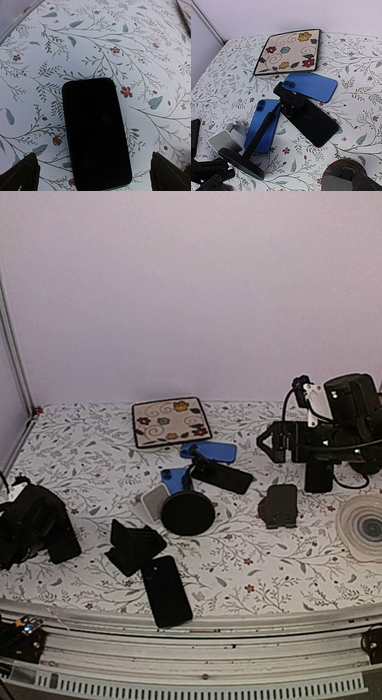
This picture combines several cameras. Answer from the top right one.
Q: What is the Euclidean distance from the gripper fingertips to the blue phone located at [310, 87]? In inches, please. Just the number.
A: 12.8
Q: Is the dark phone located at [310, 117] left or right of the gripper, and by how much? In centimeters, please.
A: right 5.6
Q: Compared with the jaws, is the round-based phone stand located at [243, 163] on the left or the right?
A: left
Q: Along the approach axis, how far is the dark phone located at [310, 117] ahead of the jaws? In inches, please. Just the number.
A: 9.7
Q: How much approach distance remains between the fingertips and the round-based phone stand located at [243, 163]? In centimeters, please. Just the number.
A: 12.3
